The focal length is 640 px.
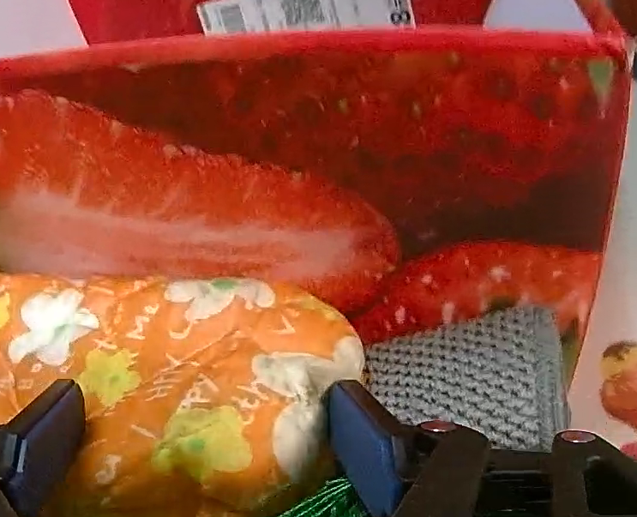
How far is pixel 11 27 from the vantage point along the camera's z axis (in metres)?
0.343

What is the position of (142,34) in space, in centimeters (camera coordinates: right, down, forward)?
(-11.5, -15.2, 40.3)

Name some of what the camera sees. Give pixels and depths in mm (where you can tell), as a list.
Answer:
- orange floral cloth [99,376]
- grey knit [467,367]: 173 mm
- strawberry box [321,160]: 171 mm

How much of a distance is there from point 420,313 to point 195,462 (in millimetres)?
92

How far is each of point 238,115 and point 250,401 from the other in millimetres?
76

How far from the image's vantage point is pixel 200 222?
0.193m

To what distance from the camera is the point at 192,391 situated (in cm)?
13.8

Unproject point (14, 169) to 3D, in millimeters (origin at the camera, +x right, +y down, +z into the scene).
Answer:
(-101, -30, 196)

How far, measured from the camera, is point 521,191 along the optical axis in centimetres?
16.4

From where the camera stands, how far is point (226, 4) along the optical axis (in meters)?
0.379

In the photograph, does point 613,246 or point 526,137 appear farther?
point 613,246

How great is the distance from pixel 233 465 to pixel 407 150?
0.088 metres

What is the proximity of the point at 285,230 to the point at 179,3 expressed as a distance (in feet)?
0.858

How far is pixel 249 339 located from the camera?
14.7 cm

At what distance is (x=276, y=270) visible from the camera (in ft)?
0.648

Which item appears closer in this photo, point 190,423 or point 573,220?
point 190,423

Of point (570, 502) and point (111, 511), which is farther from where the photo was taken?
point (111, 511)

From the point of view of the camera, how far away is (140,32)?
15.81 inches
